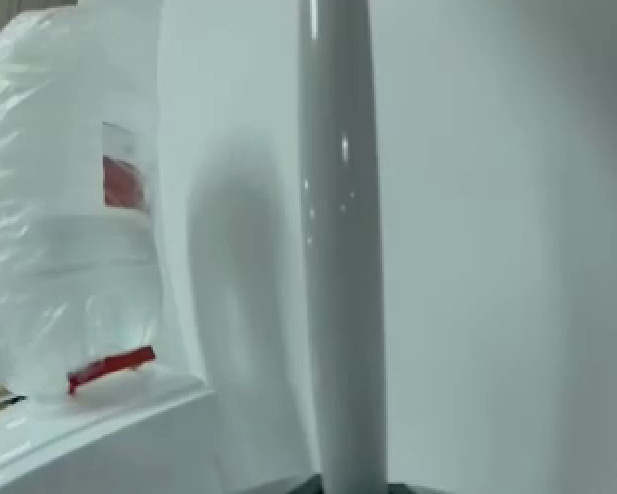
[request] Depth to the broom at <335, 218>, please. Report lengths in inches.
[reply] 3.2 in
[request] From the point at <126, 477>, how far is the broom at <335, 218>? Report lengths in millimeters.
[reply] 346 mm
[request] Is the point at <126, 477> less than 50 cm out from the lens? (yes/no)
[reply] yes
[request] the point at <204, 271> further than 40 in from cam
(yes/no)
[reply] no
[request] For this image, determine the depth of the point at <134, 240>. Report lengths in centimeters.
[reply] 34.7 cm
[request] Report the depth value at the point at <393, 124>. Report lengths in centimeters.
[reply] 29.3 cm
